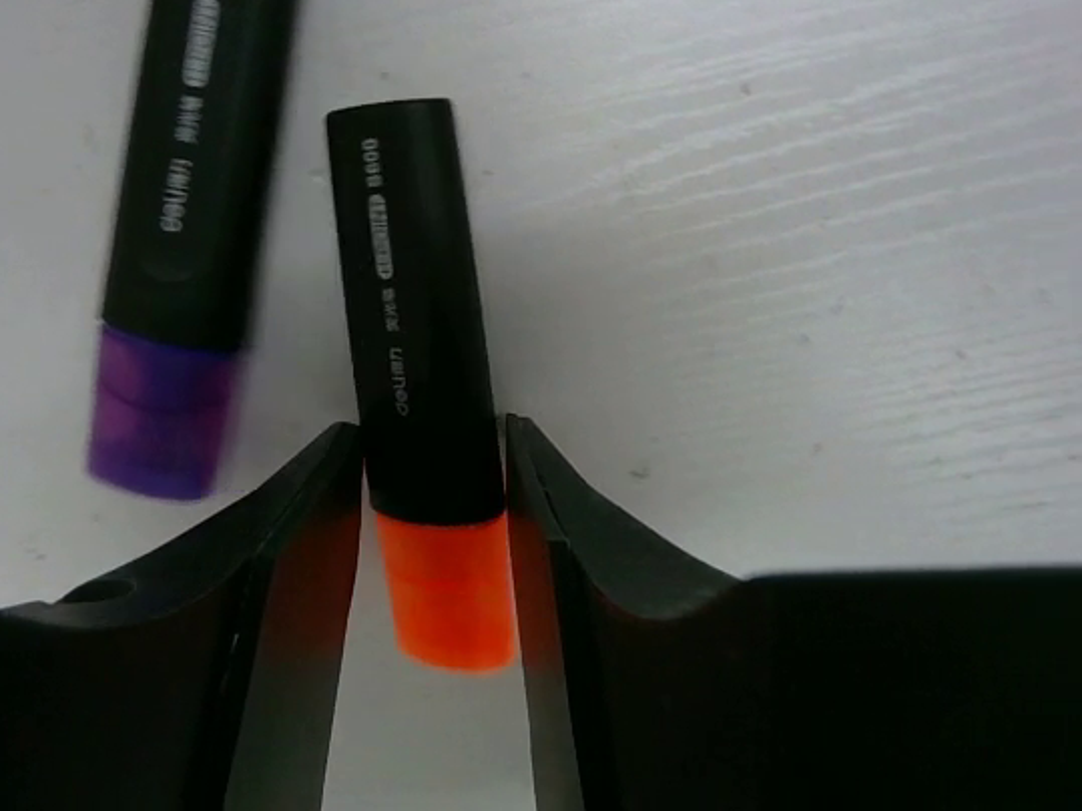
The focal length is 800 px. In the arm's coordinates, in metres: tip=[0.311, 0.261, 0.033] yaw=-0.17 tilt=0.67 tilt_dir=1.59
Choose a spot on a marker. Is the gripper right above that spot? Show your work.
Marker: at (223, 9)
Spot straight below the gripper: (434, 437)
Offset right in the image ≈ -0.031 m
Offset up in the image ≈ 0.075 m
Image right, in the arm's axes = (cos(yaw), sin(yaw)) = (cos(-0.17), sin(-0.17)) = (0.986, -0.169)
Image up, in the arm's axes = (-sin(yaw), cos(yaw)) = (0.169, 0.986)
Move = offset right × image right + offset up × image up = -0.031 × (0.986, -0.169) + 0.075 × (0.169, 0.986) = (-0.018, 0.079) m
Target = tip + move = (0.311, 0.261) + (-0.018, 0.079) = (0.293, 0.340) m
Length of the move = √((-0.018)² + 0.079²) = 0.081 m
Lined up (within 0.02 m)? 0.081 ≥ 0.02, so no
